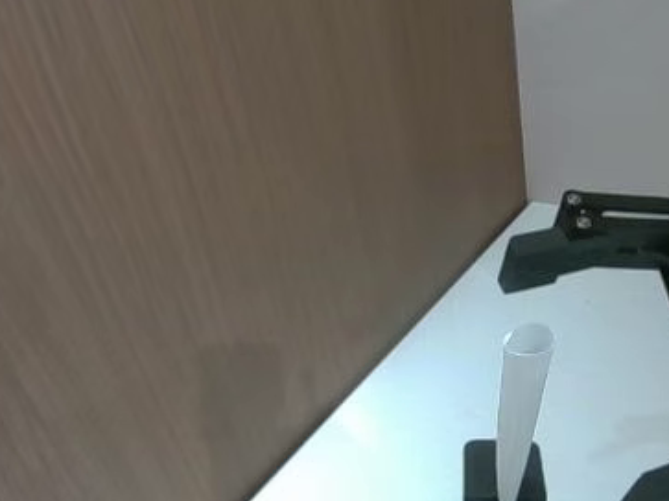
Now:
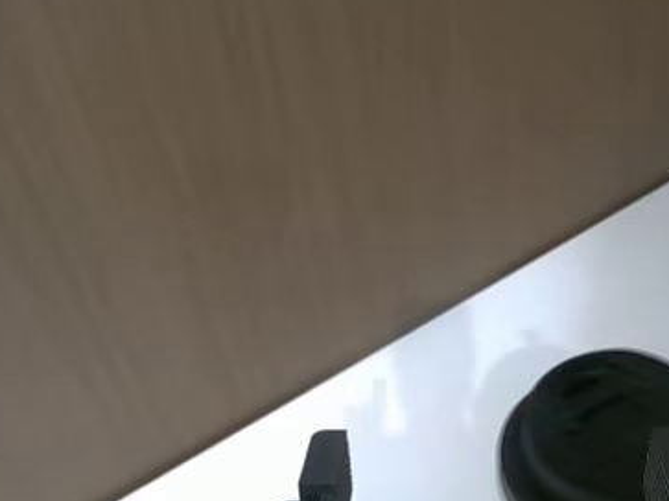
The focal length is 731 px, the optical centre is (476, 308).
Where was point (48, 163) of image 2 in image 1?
out of view
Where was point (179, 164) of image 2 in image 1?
out of view
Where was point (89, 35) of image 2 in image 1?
out of view
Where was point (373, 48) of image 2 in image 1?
[98, 332]
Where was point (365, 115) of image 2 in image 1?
[105, 390]
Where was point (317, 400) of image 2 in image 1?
out of view
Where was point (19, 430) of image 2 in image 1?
out of view
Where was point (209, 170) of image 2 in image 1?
out of view
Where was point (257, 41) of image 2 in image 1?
out of view
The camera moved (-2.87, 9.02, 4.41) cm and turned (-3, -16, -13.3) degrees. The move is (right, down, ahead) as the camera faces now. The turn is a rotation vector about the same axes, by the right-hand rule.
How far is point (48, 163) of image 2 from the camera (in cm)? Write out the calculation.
In image 1: out of view, so can't triangulate
Depth ≈ 29.0 cm
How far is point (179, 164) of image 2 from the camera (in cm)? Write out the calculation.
In image 1: out of view, so can't triangulate
Depth ≈ 32.7 cm
